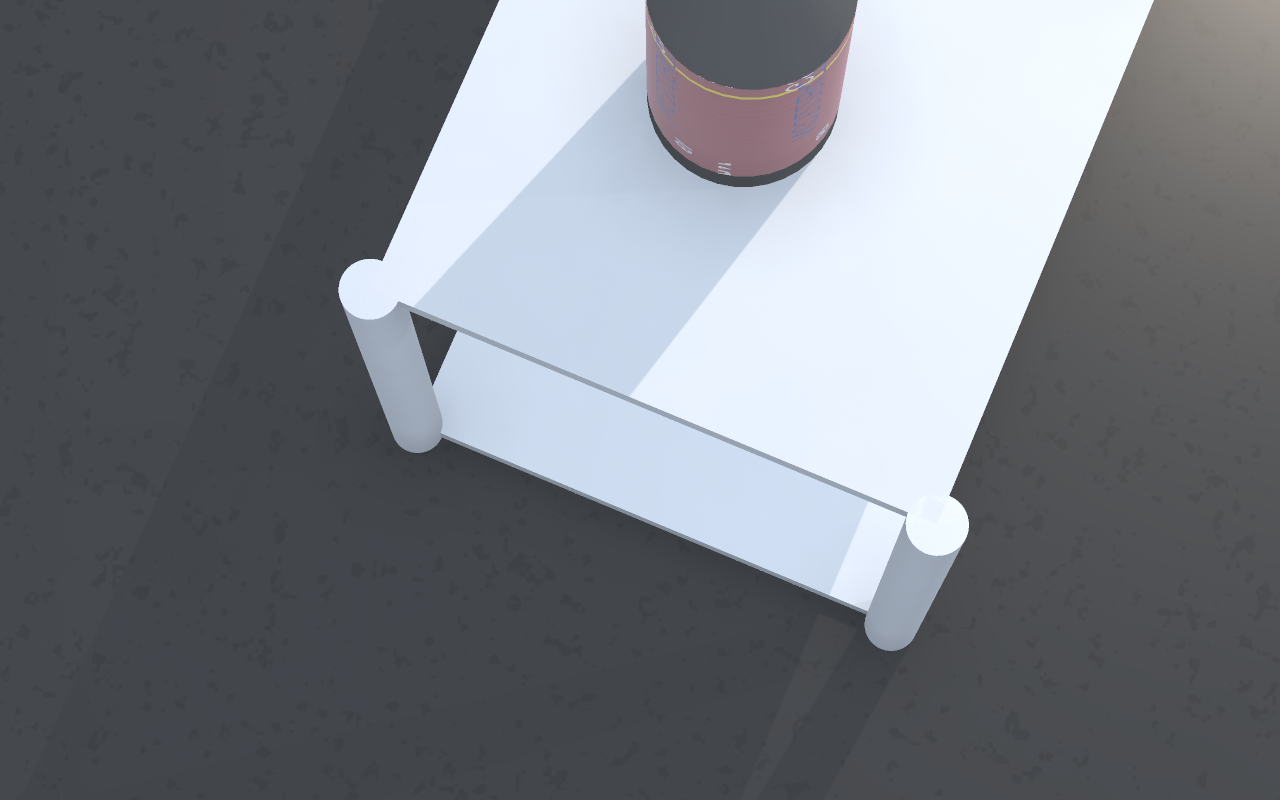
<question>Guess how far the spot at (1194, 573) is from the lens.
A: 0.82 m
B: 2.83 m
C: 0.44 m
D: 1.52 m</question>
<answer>D</answer>
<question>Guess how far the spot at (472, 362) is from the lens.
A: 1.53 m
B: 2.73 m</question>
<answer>A</answer>
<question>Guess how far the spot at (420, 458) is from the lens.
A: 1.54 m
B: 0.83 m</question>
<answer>A</answer>
